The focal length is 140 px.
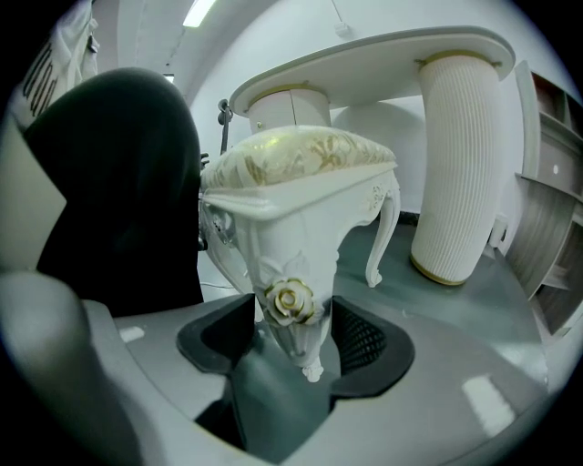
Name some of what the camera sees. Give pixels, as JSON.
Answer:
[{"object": "white dressing table", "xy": [383, 55]}]

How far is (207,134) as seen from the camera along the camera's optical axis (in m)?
1.75

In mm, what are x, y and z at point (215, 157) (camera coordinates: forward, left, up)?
(1875, 1245, 1149)

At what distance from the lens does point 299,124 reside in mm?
448

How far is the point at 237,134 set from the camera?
1.34m

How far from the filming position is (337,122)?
0.72 m

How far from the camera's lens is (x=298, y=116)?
17.19 inches

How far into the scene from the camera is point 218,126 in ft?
4.92

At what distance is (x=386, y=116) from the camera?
536mm

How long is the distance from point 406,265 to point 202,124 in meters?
3.02

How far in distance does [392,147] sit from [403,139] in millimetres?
78

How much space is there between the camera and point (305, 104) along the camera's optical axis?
1.393ft

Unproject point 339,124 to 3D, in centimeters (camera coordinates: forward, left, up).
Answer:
(72.2, -29.0, 66.3)
